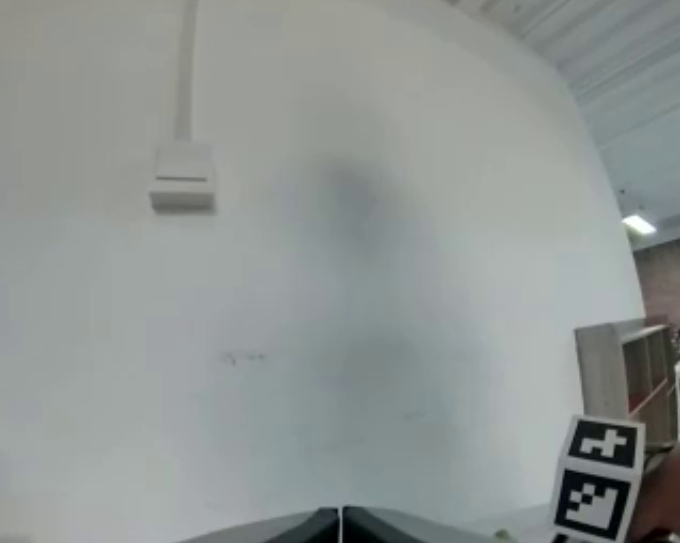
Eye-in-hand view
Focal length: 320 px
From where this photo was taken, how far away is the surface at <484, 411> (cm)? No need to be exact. 58 centimetres
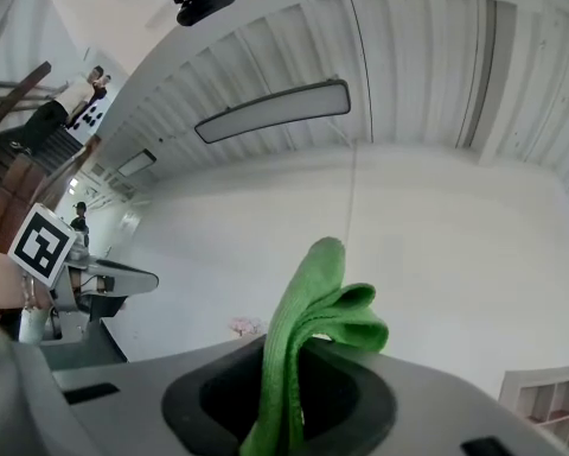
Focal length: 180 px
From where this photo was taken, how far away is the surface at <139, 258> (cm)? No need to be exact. 194 centimetres
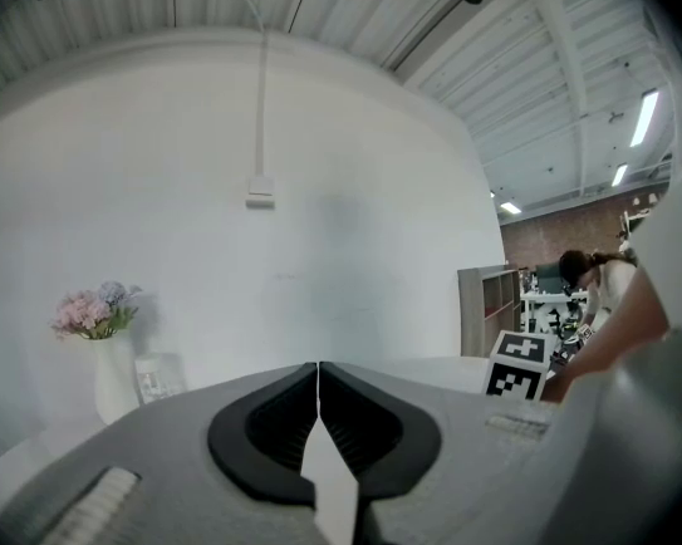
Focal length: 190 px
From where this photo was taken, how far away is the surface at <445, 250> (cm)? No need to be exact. 96 centimetres
